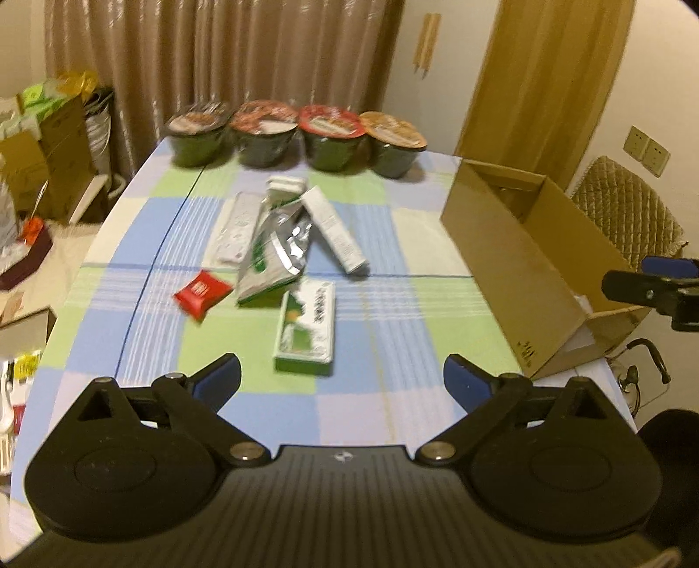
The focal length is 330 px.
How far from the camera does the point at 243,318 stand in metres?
0.36

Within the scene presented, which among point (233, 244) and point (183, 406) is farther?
point (233, 244)

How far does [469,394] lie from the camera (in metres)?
0.11

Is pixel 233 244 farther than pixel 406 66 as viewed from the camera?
No

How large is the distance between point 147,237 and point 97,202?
1.00 m

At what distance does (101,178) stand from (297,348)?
1.38 metres

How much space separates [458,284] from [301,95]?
133.8cm

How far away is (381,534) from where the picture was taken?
40 millimetres

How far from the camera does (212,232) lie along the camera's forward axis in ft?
1.49

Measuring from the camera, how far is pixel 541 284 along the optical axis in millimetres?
330

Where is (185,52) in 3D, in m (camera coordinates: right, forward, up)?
(-0.696, 1.058, 0.999)

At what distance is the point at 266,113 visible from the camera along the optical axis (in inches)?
23.40

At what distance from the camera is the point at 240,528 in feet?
0.13

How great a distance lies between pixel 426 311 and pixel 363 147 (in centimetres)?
47.6

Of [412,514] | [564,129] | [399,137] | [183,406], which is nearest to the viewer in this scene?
[412,514]

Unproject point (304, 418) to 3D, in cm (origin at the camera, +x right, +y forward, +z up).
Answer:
(-3.7, 29.1, -13.2)

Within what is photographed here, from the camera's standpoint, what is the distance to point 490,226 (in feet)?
1.38

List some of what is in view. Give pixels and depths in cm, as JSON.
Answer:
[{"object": "green box", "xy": [305, 334], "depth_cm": 32.5}, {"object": "small white box", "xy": [284, 186], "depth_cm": 47.5}, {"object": "red sachet", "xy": [202, 292], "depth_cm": 35.6}, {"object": "blister strip", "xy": [236, 227], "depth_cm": 44.7}, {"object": "long white box", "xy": [334, 229], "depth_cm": 41.8}, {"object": "carton", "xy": [516, 262], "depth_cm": 37.4}]
